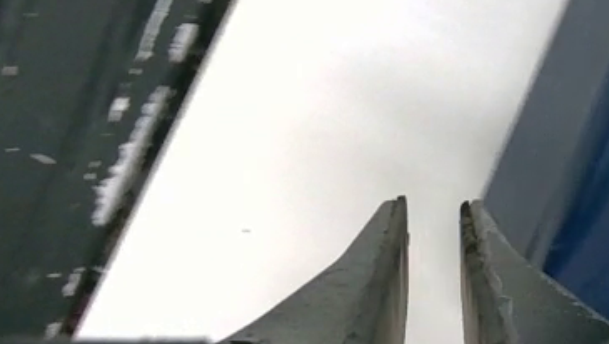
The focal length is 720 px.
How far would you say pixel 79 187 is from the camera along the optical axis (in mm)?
222

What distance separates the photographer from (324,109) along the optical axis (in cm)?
20.8

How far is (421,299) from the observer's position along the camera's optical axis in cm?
23.0

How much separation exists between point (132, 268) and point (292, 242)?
4.9cm

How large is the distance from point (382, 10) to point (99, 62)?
7.8cm

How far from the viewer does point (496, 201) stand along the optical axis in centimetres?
20.4

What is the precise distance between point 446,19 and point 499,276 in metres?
0.11

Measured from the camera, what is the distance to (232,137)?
0.700ft

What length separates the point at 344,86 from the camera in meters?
0.20

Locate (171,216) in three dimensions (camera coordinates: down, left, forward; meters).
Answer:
(0.013, 0.038, 0.225)

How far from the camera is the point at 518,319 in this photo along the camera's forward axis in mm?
82

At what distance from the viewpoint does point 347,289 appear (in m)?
0.10

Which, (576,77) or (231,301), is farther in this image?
(231,301)

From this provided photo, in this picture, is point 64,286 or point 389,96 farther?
point 64,286

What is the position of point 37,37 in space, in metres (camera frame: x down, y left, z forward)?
(-0.036, 0.069, 0.205)

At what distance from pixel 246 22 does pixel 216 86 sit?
20 mm

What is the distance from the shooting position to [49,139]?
0.711 ft

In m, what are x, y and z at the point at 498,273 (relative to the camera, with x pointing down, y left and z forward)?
(0.014, -0.027, 0.099)

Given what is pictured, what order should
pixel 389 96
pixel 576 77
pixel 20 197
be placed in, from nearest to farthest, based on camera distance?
pixel 576 77, pixel 389 96, pixel 20 197

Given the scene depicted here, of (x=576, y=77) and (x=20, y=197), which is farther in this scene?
(x=20, y=197)

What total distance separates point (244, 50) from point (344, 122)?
0.03m

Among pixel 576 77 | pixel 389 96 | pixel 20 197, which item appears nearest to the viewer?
pixel 576 77

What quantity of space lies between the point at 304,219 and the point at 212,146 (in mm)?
35
